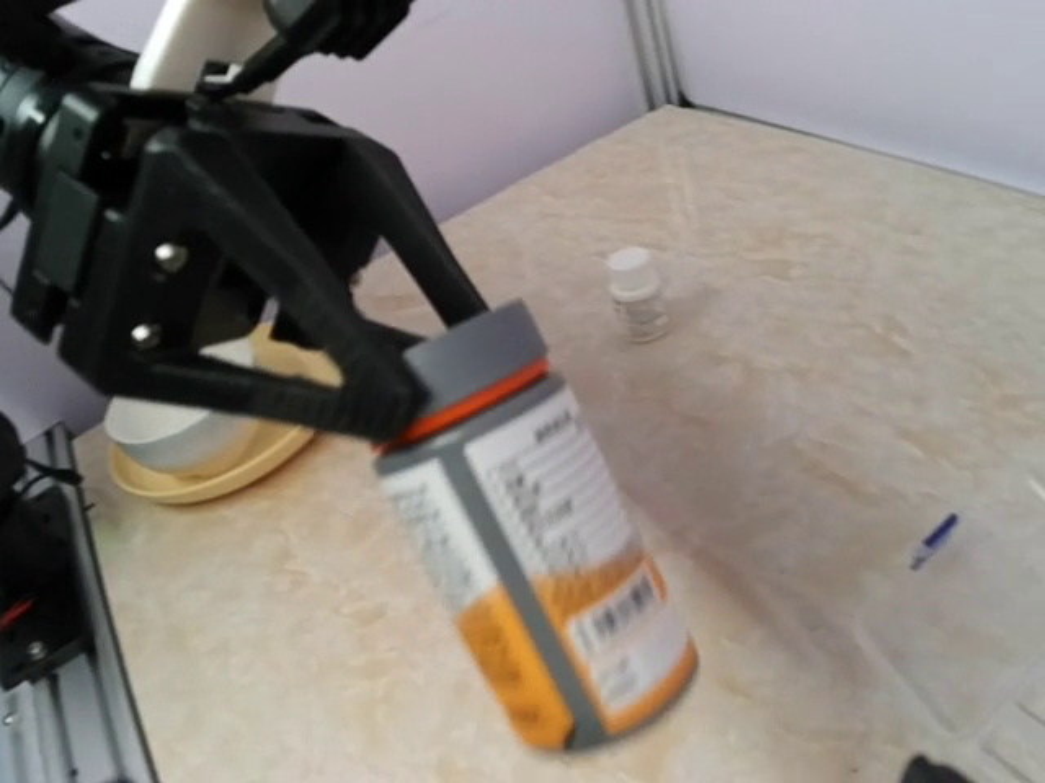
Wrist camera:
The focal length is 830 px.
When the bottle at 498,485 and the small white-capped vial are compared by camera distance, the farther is the small white-capped vial.
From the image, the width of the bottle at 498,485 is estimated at 4.8cm.
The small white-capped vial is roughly 3.4cm across.
